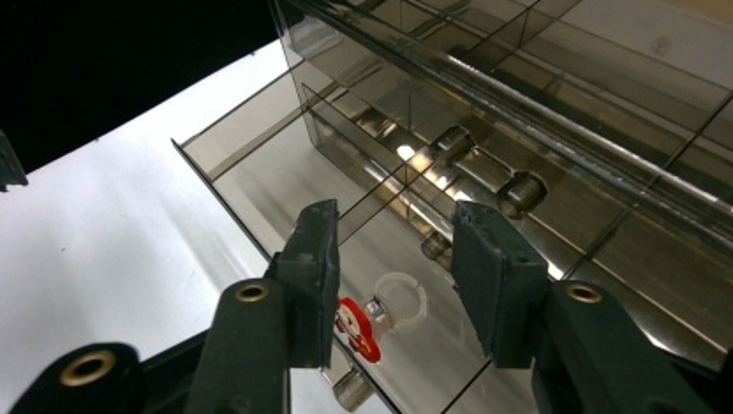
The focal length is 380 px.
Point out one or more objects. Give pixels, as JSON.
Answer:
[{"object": "small red-and-white ring", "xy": [379, 319]}]

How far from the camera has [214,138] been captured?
0.569 feet

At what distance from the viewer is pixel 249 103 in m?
0.176

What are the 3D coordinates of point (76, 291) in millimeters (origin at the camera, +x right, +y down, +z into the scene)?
(-155, 45, 201)

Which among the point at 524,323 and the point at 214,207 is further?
the point at 214,207

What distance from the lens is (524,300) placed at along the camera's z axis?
0.205 ft

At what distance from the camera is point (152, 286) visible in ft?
0.653

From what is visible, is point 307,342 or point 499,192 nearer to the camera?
point 307,342

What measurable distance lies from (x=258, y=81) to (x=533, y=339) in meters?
0.268

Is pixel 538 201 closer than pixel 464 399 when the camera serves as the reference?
Yes

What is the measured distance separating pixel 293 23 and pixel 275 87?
0.033 metres

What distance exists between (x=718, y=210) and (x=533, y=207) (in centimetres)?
3.7

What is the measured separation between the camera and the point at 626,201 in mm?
86

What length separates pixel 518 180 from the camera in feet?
0.343

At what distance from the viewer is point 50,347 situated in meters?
0.186

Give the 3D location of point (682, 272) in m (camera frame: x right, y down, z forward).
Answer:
(0.072, 0.015, 0.086)

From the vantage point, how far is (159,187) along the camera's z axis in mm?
235

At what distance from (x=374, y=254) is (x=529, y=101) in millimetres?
115
